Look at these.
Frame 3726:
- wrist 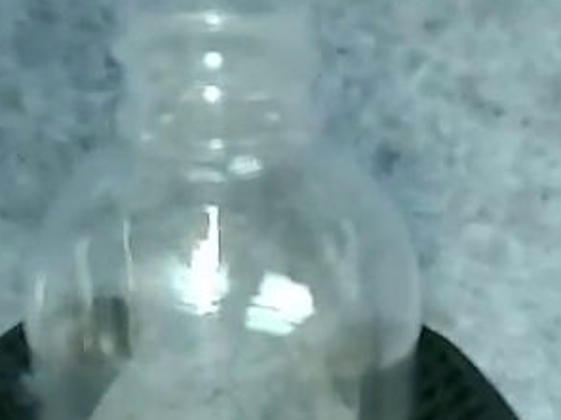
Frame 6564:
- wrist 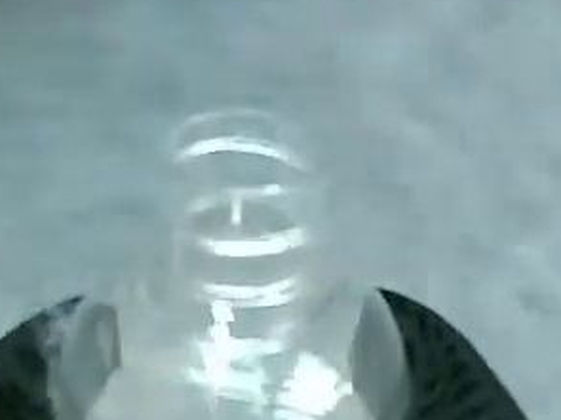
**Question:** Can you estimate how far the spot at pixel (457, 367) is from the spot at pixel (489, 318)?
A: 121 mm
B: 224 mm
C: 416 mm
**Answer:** A: 121 mm

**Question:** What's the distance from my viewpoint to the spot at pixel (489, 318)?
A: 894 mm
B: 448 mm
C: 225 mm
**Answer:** C: 225 mm

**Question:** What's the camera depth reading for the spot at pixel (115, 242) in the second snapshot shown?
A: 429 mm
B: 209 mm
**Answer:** B: 209 mm

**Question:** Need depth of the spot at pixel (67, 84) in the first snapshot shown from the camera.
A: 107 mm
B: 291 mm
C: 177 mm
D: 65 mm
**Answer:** A: 107 mm

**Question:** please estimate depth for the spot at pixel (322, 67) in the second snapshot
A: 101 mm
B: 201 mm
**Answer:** B: 201 mm

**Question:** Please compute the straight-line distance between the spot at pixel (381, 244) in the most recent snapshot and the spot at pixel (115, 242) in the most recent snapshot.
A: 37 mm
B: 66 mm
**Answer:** B: 66 mm

